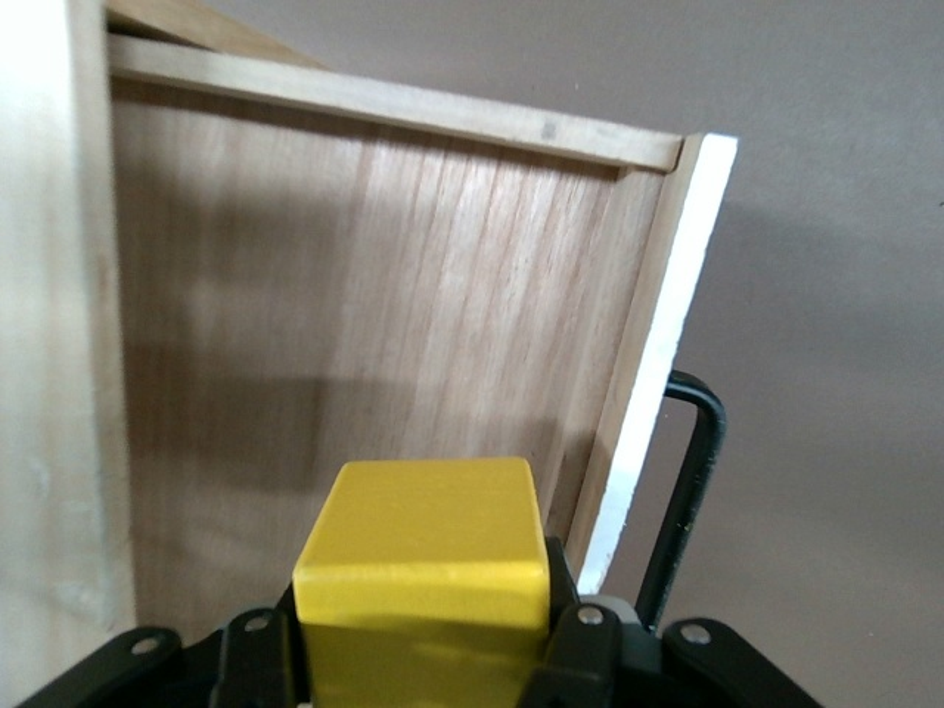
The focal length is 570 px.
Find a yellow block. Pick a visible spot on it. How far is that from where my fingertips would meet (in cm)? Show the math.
Where the fingertips would meet: pixel (438, 564), depth ≈ 16.4 cm
Yellow block: pixel (421, 578), depth ≈ 10.9 cm
Ahead = object depth - fingertip depth = 10.9 - 16.4 = -5.5 cm
Right of the fingertips ≈ 0.0 cm
Down from the fingertips ≈ -1.7 cm
Total distance = sqrt(ahead^2 + right^2 + down^2) = sqrt((-5.5)^2 + 0.0^2 + (-1.7)^2) = 5.8 cm
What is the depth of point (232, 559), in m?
0.229
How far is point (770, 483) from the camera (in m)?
0.359
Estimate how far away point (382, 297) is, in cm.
20.2
